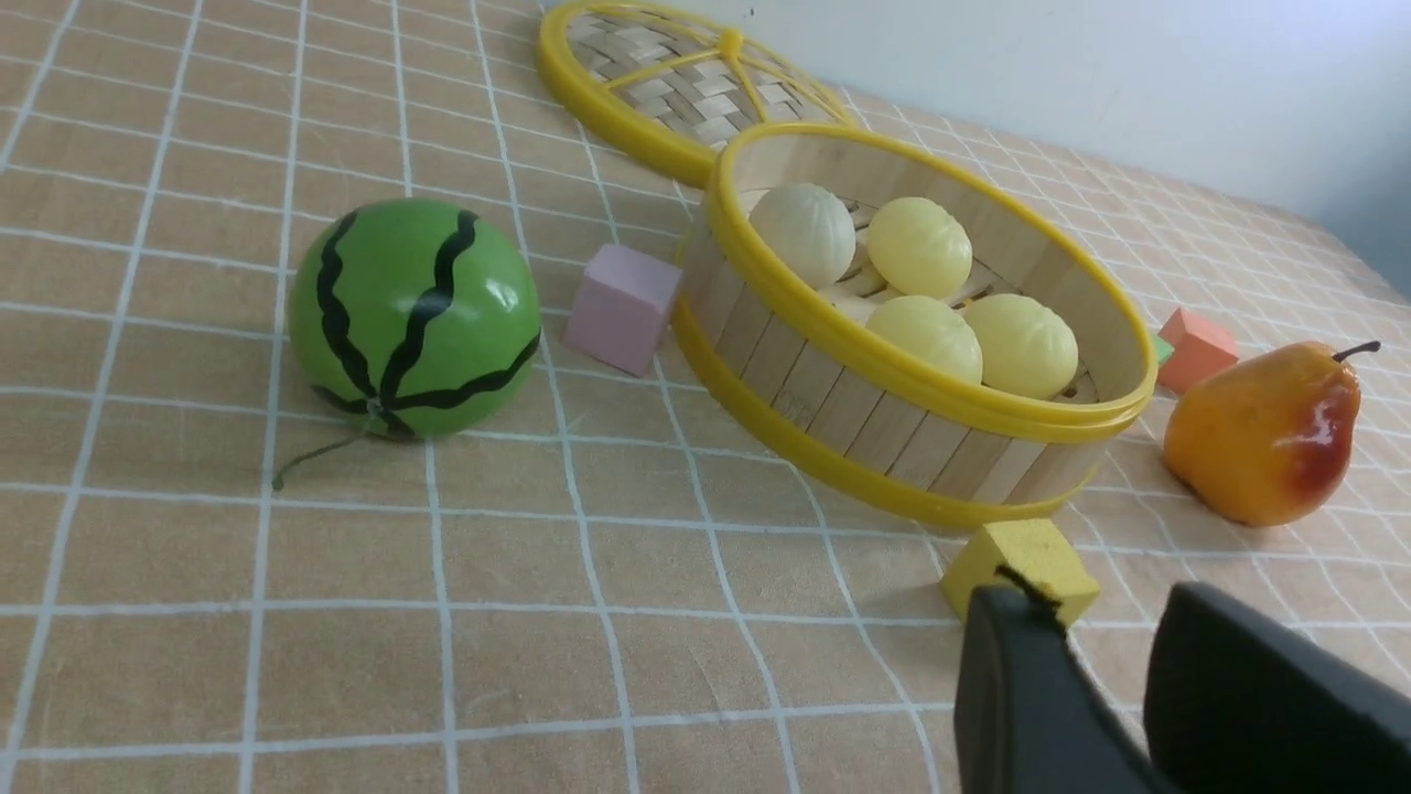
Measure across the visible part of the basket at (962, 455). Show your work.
Actual size ≈ 19.3 cm
Edge pixels: (695, 221), (1110, 440)
Size in the image = sqrt((1110 - 695)^2 + (440 - 221)^2) = 469 px
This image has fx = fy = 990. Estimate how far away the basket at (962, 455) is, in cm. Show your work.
Depth = focal length * actual size / size in the image = 990 * 19.3 / 469 = 40.7 cm
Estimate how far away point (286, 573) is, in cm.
27.5
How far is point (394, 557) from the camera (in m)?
0.293
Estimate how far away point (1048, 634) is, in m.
0.102
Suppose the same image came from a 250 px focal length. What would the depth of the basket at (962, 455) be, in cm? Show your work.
Depth = focal length * actual size / size in the image = 250 * 19.3 / 469 = 10.3 cm
